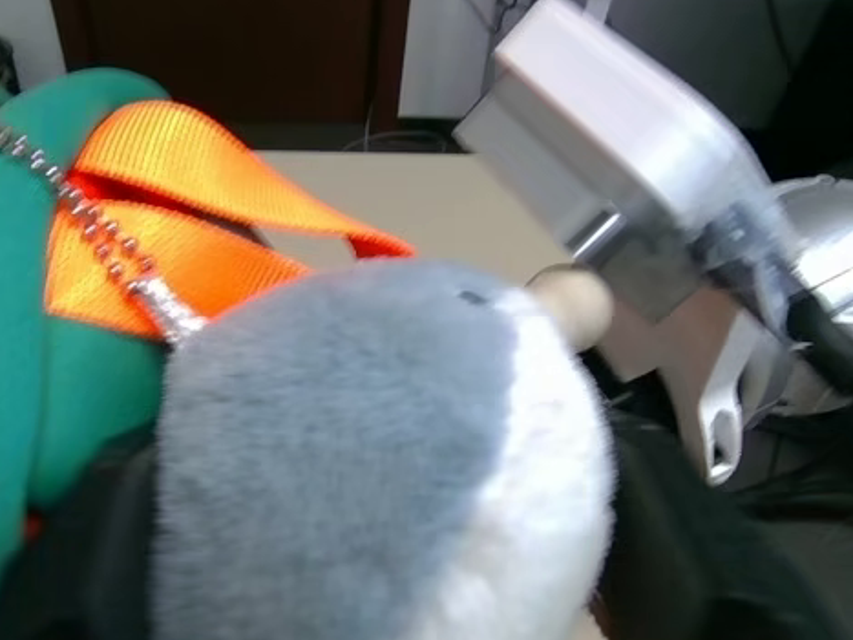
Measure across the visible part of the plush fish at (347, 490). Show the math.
Real size ~ 5.8 cm
Opposite edges: (160, 481), (609, 504)
Size in pixels = sqrt((609 - 160)**2 + (504 - 481)**2) = 450 px
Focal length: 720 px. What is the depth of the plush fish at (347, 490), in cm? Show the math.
Depth = focal length * real size / size in pixels = 720 * 5.8 / 450 = 9.3 cm
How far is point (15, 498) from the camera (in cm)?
9.2
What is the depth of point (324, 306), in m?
0.10
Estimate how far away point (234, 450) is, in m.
0.09
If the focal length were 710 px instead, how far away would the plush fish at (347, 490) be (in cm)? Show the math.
Depth = focal length * real size / size in pixels = 710 * 5.8 / 450 = 9.2 cm
